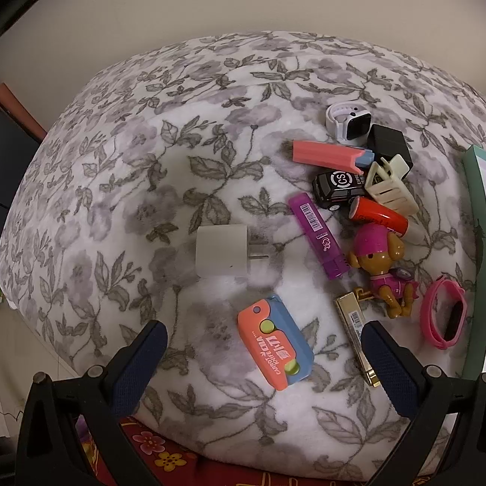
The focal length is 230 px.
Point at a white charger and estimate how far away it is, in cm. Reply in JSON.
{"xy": [221, 251], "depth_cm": 17.6}
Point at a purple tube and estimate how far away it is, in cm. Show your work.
Location: (318, 236)
Endpoints: (308, 241), (329, 229)
Span in the image = sqrt((329 - 308)^2 + (241 - 229)^2) = 24 px
Actual span ≈ 2.0 cm
Distance from the camera = focal length * actual span / span in the image = 230 * 2.0 / 24 = 19.2 cm
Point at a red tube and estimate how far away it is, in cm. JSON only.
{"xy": [378, 217], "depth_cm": 17.1}
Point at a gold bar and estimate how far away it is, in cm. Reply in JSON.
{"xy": [355, 337], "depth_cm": 15.6}
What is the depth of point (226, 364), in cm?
17.8
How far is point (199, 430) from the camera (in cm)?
16.2
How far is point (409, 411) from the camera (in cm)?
5.5
